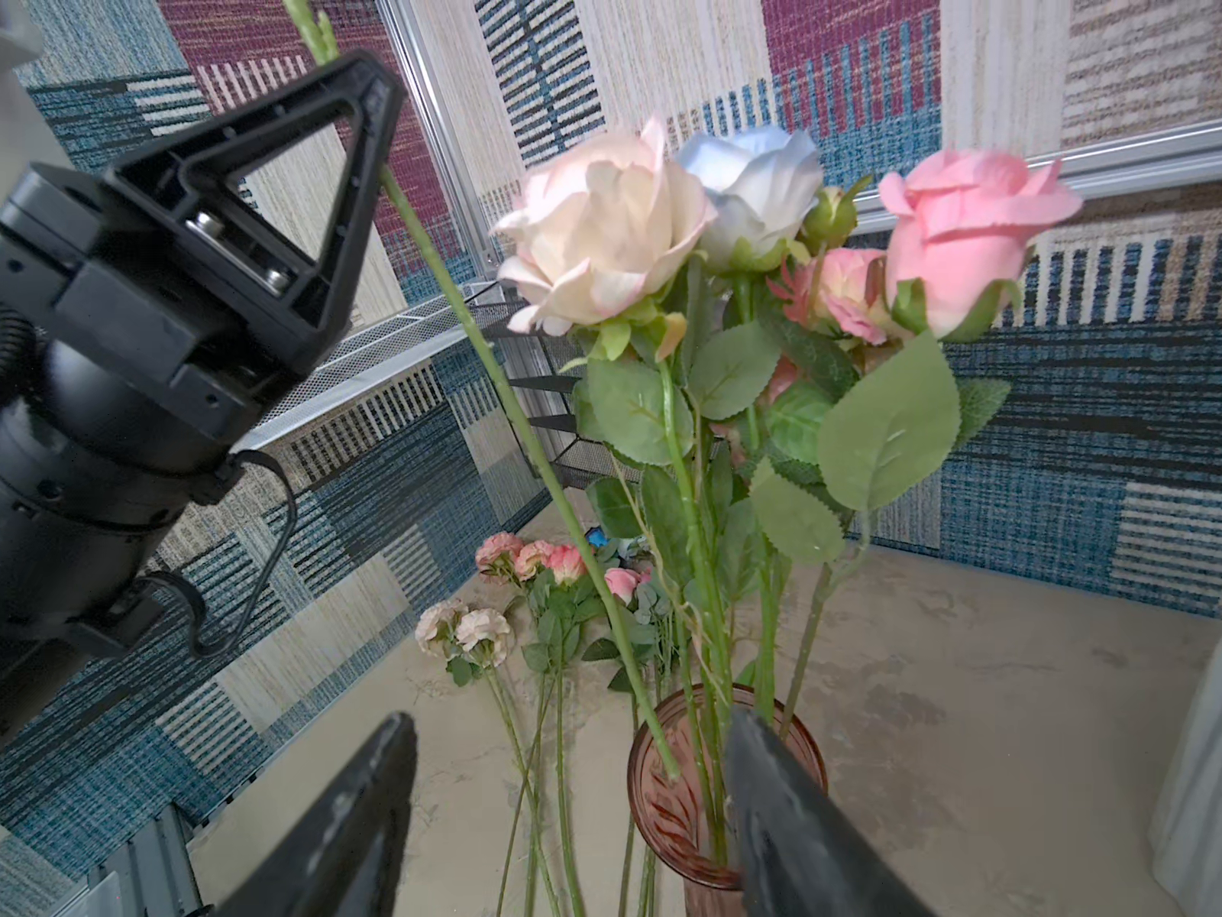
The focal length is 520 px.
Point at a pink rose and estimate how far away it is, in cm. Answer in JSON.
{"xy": [969, 202], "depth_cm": 16.3}
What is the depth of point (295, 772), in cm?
64.0
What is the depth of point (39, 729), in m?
0.568
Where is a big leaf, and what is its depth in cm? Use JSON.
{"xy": [887, 434], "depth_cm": 19.6}
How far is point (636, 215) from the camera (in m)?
0.167
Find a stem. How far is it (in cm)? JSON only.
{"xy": [567, 838], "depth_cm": 47.2}
